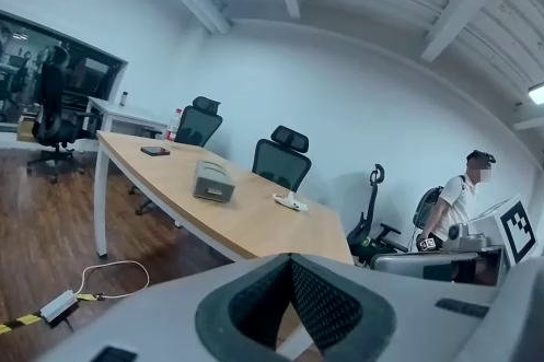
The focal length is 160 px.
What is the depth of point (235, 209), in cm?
51.1
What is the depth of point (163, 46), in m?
1.818
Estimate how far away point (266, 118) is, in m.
1.969
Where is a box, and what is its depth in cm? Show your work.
Position in the image: (215, 183)
Opposite edges: (194, 177), (234, 186)
Apparent span = sqrt((234 - 194)**2 + (186 - 177)**2) = 41 px
True span ~ 12.2 cm
Distance = focal length * true span / apparent span = 160 * 12.2 / 41 = 47.6 cm
